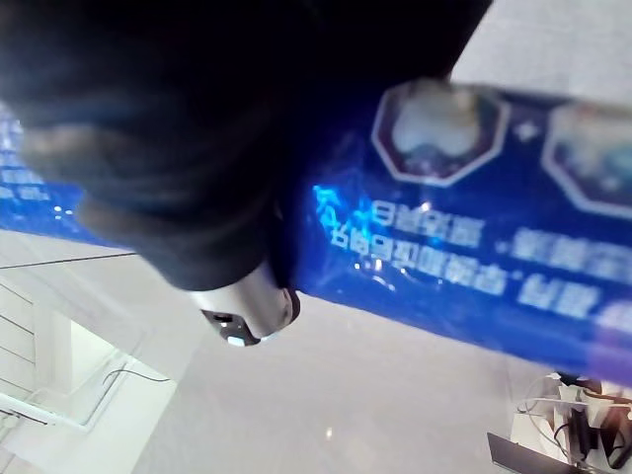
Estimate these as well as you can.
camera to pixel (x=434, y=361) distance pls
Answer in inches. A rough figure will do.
The depth is 30 in.

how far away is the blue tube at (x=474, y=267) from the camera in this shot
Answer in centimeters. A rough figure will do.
Approximately 6 cm.

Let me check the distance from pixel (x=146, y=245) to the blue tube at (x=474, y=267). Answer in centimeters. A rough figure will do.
Just about 7 cm.

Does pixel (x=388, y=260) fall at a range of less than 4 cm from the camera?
no

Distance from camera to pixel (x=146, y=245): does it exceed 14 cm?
no

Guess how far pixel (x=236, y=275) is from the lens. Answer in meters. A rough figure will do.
Maybe 0.07 m.

